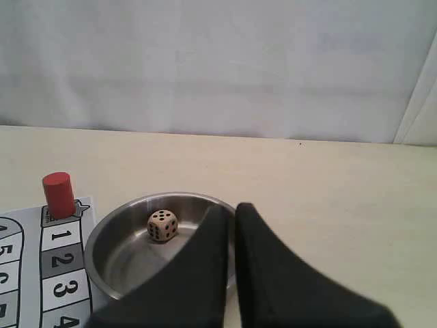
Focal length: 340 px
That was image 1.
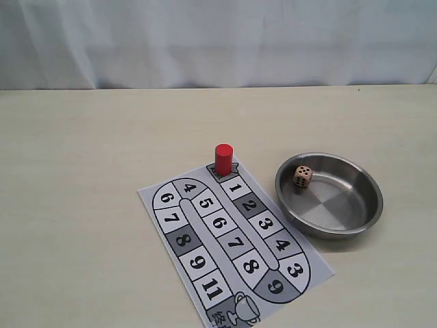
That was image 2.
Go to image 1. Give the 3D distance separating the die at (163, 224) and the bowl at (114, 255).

A straight line from the die at (163, 224) to the bowl at (114, 255) would be 64 millimeters long.

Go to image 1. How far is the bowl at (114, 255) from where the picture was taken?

The z-distance from the camera to the bowl at (114, 255) is 395 millimeters.

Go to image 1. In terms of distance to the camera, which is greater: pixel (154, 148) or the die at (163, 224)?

Of pixel (154, 148) and the die at (163, 224), the more distant from the viewpoint is pixel (154, 148).

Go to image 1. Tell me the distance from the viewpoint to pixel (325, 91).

The range from the camera to pixel (325, 91) is 685 millimeters.

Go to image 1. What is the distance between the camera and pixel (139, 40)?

The range from the camera to pixel (139, 40) is 662 millimeters.

